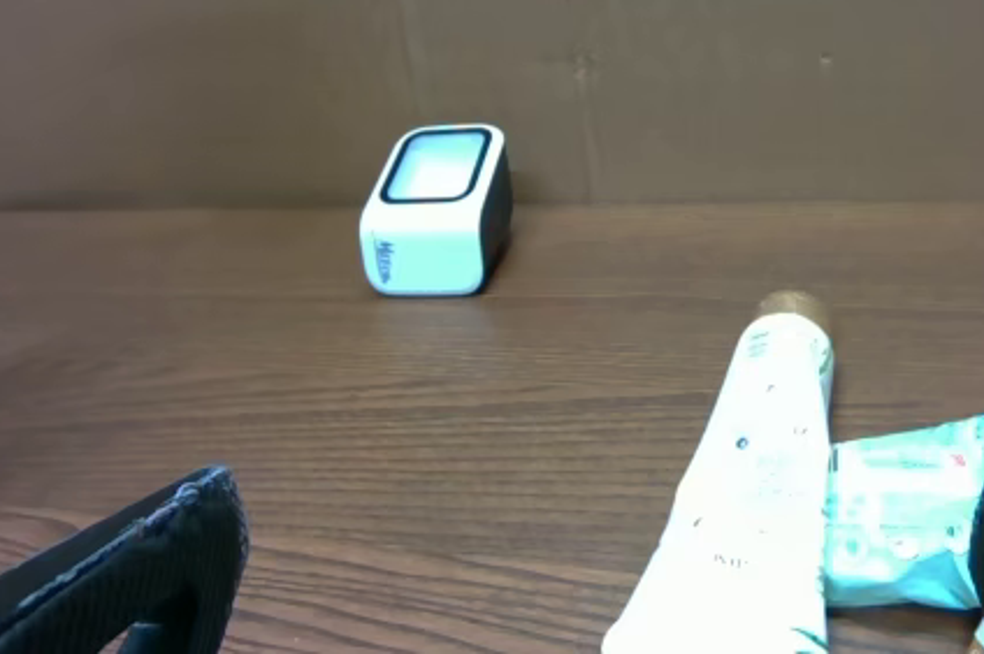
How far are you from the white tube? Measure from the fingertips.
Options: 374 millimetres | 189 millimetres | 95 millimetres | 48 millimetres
189 millimetres
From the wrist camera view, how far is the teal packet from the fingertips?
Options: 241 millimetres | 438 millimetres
241 millimetres
